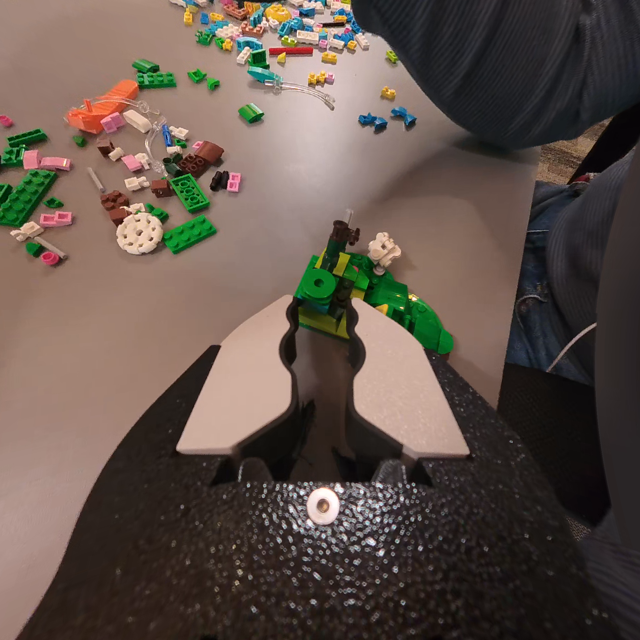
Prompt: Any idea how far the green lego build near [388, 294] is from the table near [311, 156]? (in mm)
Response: Somewhere around 148 millimetres.

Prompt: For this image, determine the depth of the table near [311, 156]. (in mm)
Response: Roughly 226 millimetres.

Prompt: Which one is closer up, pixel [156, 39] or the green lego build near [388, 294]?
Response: I'd say the green lego build near [388, 294].

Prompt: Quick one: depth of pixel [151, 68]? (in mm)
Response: 247 millimetres or so.

